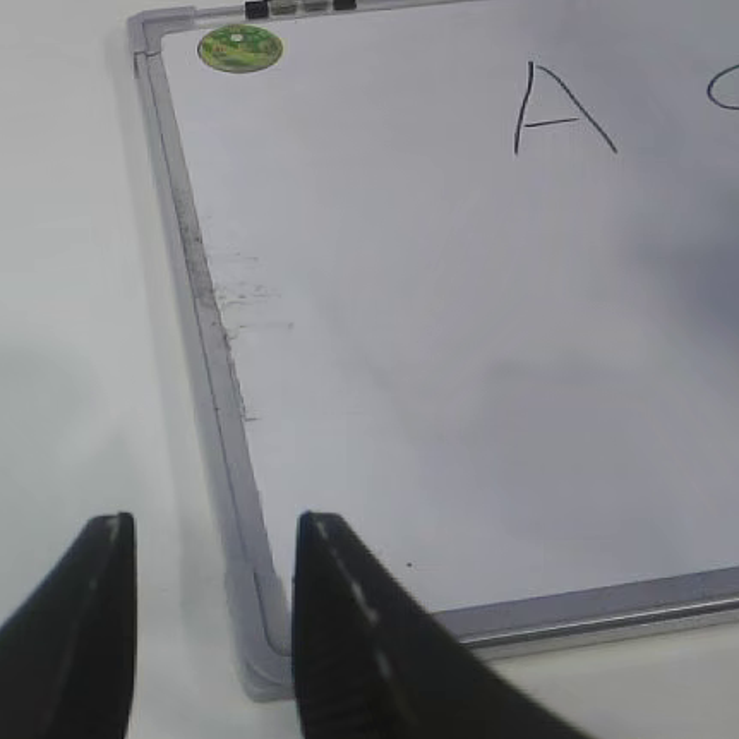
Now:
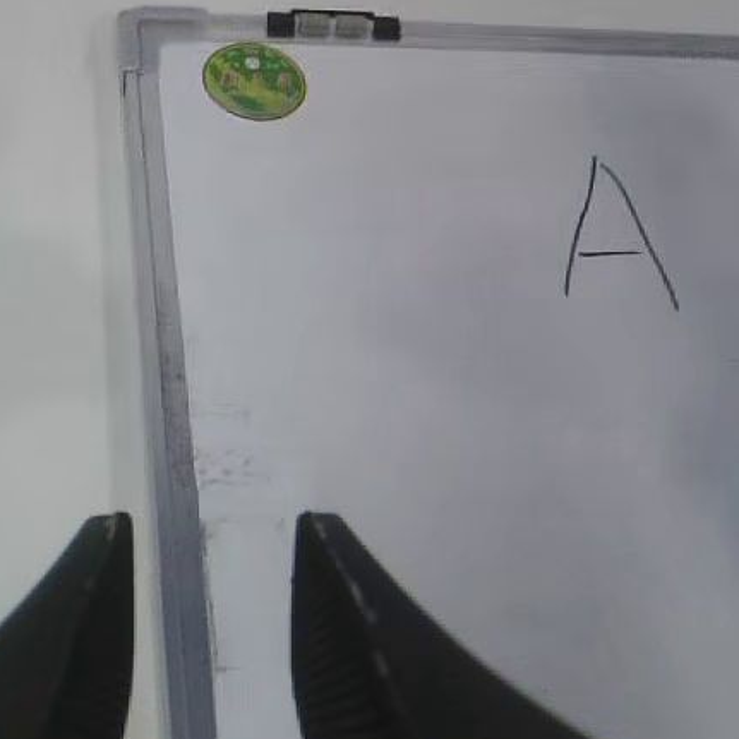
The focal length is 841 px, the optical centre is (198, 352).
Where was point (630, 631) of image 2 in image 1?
[597, 372]
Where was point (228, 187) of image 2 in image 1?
[225, 118]
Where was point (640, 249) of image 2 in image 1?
[578, 116]
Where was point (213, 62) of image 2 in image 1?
[205, 41]
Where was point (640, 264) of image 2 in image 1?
[579, 127]
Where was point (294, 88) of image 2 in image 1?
[272, 49]
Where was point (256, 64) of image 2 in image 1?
[240, 37]
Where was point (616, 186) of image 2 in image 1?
[552, 77]
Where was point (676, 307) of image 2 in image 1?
[615, 152]
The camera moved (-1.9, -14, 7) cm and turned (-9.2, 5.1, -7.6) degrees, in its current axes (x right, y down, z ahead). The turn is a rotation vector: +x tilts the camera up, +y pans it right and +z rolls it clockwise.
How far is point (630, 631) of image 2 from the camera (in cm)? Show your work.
Match in image 1: (597, 372)
Lens distortion: small
Corrected for the turn = (597, 372) rotated by (9.2, -5.1, 7.6) degrees = (513, 285)
Disparity in y = 285 - 631 = -346 px
Pixels from centre = 285 - 352 = -67 px
Depth = (focal length × move down - pixels from centre × move ahead) / disparity = (841 × (-14) - (-67) × 7) / (-346) = (-11774 - (-469)) / (-346) = -11305 / (-346) = 32.7 cm
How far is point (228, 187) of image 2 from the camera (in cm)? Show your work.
Match in image 1: (225, 118)
Lens distortion: small
Corrected for the turn = (225, 118) rotated by (9.2, -5.1, 7.6) degrees = (191, -34)
Disparity in y = -34 - 187 = -221 px
Pixels from centre = -34 - 352 = -386 px
Depth = (focal length × move down - pixels from centre × move ahead) / disparity = (841 × (-14) - (-386) × 7) / (-221) = (-11774 - (-2702)) / (-221) = -9072 / (-221) = 41.0 cm
